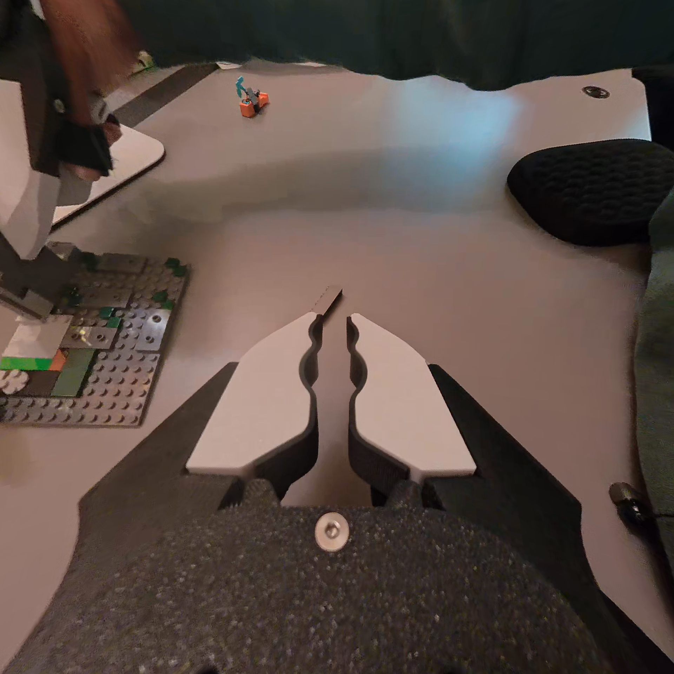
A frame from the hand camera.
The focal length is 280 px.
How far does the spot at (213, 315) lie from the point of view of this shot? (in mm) 214 mm
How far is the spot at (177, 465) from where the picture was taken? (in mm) 63 mm
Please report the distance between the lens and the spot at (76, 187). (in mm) 192 mm
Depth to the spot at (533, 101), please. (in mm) 375 mm
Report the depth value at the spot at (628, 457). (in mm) 172 mm
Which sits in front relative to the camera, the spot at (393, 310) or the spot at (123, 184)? the spot at (393, 310)
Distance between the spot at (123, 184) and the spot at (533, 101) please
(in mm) 509 mm
